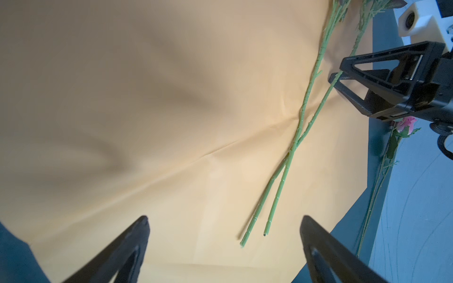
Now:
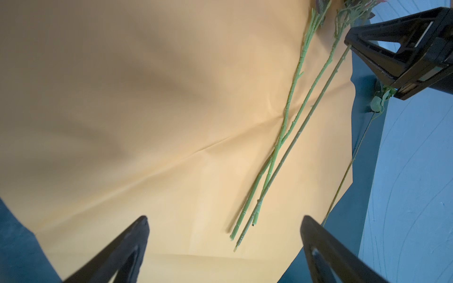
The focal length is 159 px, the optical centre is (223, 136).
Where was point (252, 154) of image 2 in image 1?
[263, 158]
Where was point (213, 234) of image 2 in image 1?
[219, 243]
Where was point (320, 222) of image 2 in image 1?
[331, 229]
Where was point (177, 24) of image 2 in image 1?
[186, 14]
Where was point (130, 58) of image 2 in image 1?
[133, 52]
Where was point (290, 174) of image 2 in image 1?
[302, 179]
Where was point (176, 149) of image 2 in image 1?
[181, 154]
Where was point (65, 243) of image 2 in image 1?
[62, 253]
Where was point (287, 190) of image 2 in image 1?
[298, 196]
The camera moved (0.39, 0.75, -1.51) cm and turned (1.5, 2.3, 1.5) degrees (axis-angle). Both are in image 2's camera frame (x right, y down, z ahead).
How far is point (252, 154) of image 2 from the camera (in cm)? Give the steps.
Match in image 1: (263, 158)
Lens distortion: small
With the camera's turn undone = (263, 158) rotated by (-1.5, -2.3, -1.5) degrees = (257, 161)
Parallax in y = 161 − 154 = 7 px, too small to triangulate
Estimated depth ≈ 21.9 cm
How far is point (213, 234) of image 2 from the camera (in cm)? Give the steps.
Match in image 1: (219, 243)
Lens distortion: small, but non-square pixels can throw off triangulation
Estimated depth ≈ 19.7 cm
